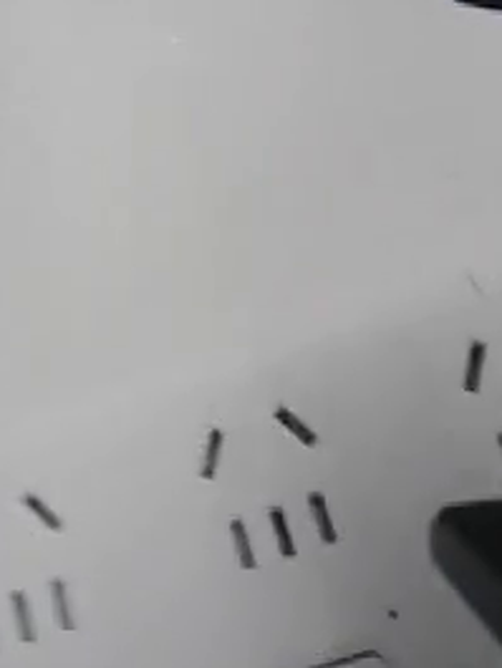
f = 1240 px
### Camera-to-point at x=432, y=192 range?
About 228 mm.

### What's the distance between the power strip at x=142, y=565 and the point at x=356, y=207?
About 79 mm.

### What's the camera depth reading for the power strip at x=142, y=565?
About 191 mm.

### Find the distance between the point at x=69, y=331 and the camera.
About 236 mm.

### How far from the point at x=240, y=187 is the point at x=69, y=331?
About 43 mm.

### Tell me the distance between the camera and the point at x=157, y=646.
About 188 mm.

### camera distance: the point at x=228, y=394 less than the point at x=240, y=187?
Yes.

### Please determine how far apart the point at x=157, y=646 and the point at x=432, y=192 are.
About 95 mm.

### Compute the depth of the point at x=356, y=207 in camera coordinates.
About 230 mm.

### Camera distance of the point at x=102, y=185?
About 242 mm.

